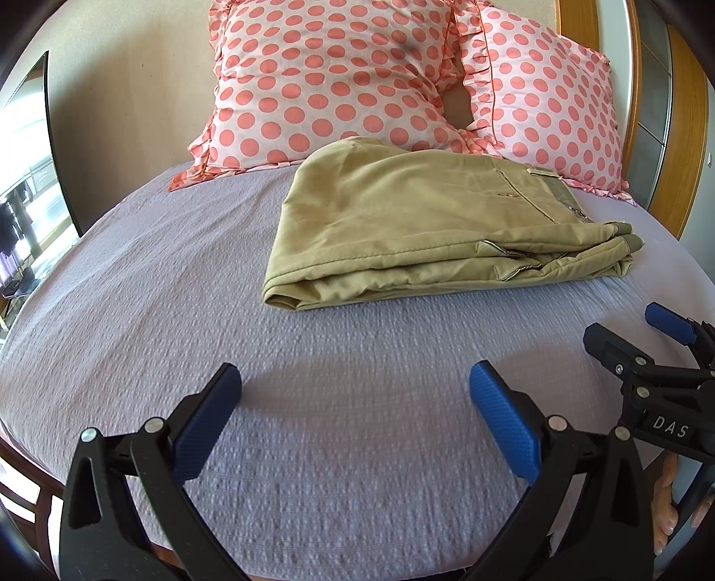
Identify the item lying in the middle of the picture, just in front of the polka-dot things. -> It is a folded khaki garment with zippers.
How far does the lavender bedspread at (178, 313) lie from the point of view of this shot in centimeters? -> ~14.3 cm
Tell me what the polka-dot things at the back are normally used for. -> They are normally used for resting your head or back on.
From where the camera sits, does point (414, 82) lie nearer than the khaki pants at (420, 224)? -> no
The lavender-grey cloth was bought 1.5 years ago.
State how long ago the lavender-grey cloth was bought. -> 1.5 years ago
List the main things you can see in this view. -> I can see two polka-dot pillows, a folded khaki garment, a lavender-grey cloth surface, and black gripper fingers with blue pads.
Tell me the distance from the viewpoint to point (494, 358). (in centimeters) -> ~12.1 cm
